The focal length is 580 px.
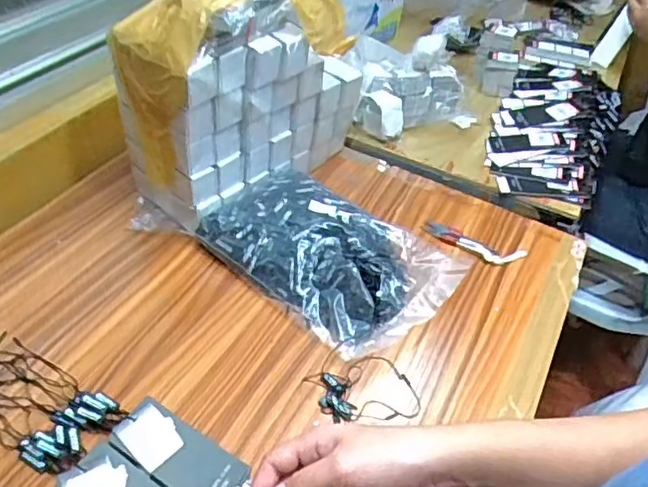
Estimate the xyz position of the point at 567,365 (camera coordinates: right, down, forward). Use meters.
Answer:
(0.745, 0.374, 1.765)

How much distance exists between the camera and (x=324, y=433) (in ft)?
1.274

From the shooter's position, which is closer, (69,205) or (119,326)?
(119,326)

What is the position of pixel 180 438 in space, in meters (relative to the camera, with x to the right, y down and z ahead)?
(-0.121, 0.165, 0.487)

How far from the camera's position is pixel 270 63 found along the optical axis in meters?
0.602

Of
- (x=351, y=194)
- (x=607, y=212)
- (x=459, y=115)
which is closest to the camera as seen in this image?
(x=351, y=194)

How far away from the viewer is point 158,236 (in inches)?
27.25

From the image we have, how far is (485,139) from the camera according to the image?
2.922ft

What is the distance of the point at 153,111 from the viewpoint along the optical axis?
0.616 meters

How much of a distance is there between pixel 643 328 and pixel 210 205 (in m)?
1.114

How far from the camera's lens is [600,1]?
1.391 meters

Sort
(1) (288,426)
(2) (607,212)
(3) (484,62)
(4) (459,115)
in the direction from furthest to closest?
(2) (607,212), (3) (484,62), (4) (459,115), (1) (288,426)

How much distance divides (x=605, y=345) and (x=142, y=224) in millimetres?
1585

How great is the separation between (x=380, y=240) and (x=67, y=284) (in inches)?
13.77

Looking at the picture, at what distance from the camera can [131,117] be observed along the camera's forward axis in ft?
2.165

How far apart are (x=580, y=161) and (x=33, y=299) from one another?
0.754 meters

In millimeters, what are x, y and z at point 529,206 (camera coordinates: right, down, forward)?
(285, -51, 800)

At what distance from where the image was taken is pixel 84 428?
1.667 feet

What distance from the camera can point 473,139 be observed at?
91.7 cm

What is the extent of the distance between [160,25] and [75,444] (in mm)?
398

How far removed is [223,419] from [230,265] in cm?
18.6

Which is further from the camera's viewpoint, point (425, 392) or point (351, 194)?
point (351, 194)
